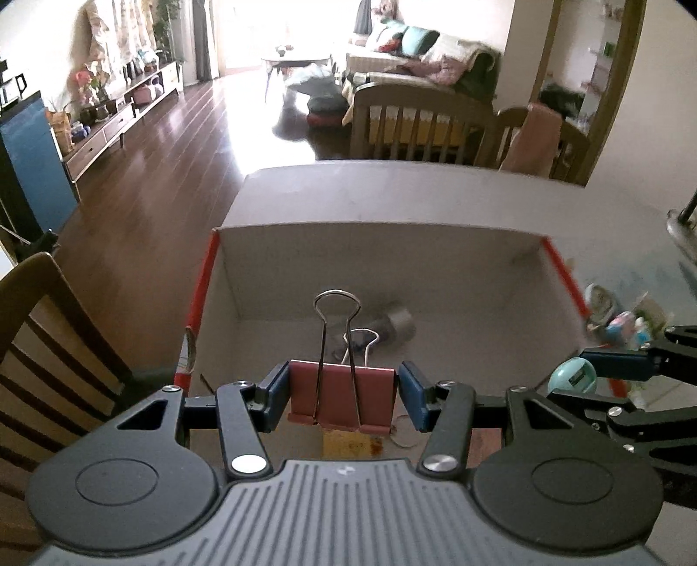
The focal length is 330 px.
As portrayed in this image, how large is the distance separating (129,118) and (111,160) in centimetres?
45.2

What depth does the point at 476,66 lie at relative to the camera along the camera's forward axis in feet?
5.086

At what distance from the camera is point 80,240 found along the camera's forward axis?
145.8cm

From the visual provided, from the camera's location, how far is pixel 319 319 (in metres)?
0.308

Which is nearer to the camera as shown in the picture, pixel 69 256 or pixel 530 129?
pixel 530 129

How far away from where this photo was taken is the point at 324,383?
14.2cm

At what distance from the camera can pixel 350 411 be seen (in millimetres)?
138

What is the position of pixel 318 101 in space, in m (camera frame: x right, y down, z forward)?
(-0.207, -1.438, 2.165)

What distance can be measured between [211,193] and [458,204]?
1.707 meters

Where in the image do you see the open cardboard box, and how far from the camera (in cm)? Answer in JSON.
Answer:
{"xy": [379, 244], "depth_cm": 25.2}

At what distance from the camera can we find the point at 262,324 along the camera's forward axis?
11.75 inches

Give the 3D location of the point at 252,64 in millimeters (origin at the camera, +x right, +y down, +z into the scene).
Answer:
(-1325, -3223, 3673)

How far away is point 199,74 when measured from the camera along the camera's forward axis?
343.7 centimetres

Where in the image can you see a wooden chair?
(48, 344)

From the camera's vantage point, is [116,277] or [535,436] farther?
[116,277]

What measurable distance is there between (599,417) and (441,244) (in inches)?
7.05

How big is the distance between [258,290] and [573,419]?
0.251 metres

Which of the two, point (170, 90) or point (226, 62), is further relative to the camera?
point (226, 62)

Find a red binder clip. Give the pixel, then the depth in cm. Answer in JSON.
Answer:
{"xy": [342, 399], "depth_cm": 14.0}

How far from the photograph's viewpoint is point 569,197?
0.526 m
